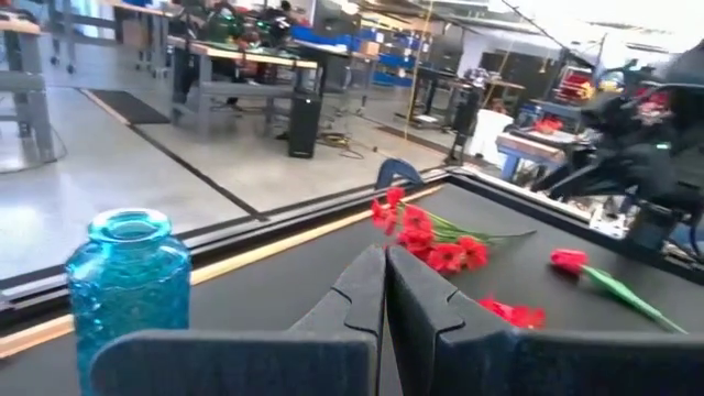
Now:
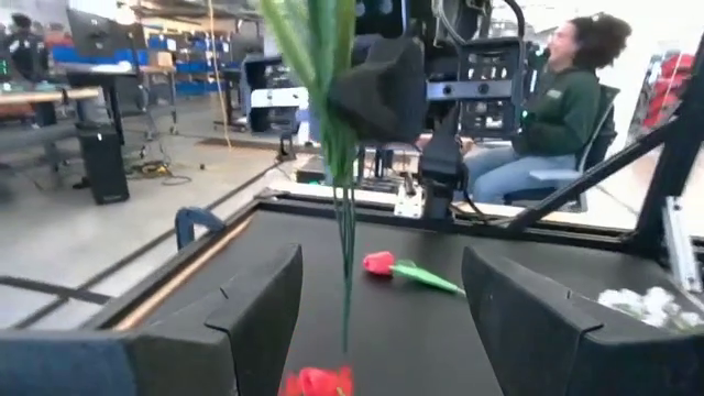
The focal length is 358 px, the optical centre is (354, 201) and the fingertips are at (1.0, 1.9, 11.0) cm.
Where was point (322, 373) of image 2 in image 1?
[512, 309]
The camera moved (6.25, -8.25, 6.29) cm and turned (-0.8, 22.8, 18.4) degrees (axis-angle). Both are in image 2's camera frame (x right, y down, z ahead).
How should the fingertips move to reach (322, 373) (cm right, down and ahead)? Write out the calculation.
Same point in image 1: (512, 309)
Lens distortion: small
Without the rotation = (512, 309) rotated by (0.8, -22.8, -18.4) degrees = (384, 265)
Shift in y = 265 - 373 = -108 px
Pixels from centre = 265 - 201 = 64 px
Depth = (focal length × move down - pixels from centre × move ahead) / shift = (358 × (-8.25) - 64 × 6.29) / (-108) = (-2953.5 - 402.56) / (-108) = -3356.06 / (-108) = 31.1 cm
Right of the camera = (x - centre x) × depth / focal length = (322 - 354) × 31.1 / 358 = -2.8 cm
Down from the camera = (y - centre y) × depth / focal length = (373 - 201) × 31.1 / 358 = 14.9 cm
From the fingertips = (right, down, depth) - fingertips = (-2.8, 14.9, 31.1) - (1.0, 1.9, 11.0) = (-3.8, 13.0, 20.1) cm
Would closing now pinch that exact spot? no
